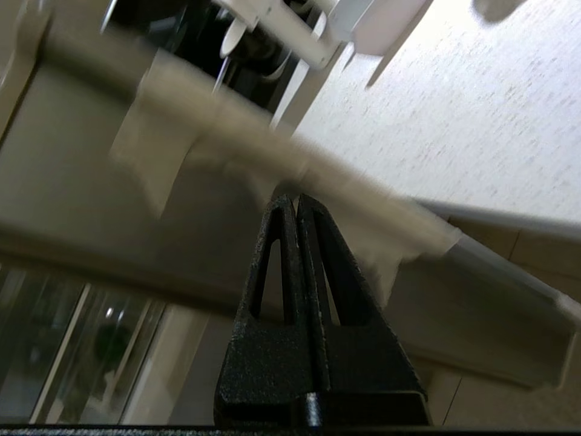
| pixel column 396, row 66 depth (from camera) | 49.8cm |
| camera range to pixel column 523, row 154 | 33.1cm |
| pixel column 287, row 36 camera distance | 60.8cm |
| pixel column 504, row 169 depth value | 34.0cm |
